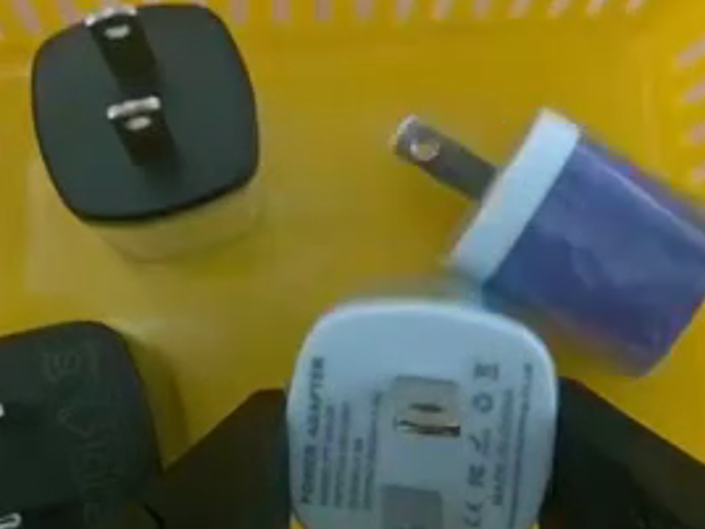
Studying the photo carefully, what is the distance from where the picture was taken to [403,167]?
0.15 meters

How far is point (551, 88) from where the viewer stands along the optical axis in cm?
15.7

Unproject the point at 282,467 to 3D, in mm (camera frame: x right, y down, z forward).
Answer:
(-7, 21, 89)

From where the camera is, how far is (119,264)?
0.15 m

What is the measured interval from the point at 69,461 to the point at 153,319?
40 mm

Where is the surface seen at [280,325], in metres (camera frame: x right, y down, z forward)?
(-0.013, 0.010, 0.147)

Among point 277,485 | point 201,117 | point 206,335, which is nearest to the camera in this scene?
point 277,485

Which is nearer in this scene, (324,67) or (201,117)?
(201,117)

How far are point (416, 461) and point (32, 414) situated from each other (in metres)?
0.05

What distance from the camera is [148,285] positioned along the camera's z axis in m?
0.15

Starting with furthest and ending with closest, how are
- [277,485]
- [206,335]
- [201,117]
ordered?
[206,335] > [201,117] > [277,485]

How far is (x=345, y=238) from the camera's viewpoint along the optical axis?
0.495 feet

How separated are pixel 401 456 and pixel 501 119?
81 mm

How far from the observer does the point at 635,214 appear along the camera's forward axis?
0.12m

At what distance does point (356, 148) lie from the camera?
0.505 feet

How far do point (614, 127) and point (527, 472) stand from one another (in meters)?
0.08

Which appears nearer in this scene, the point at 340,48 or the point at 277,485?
the point at 277,485

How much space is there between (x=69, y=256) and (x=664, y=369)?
0.10 m

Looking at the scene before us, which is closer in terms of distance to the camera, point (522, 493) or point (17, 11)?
point (522, 493)

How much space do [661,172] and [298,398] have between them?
0.09 meters

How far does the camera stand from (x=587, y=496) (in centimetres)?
8.4

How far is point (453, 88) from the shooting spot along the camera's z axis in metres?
0.16

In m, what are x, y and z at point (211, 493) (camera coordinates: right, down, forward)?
(-0.012, 0.020, 0.074)
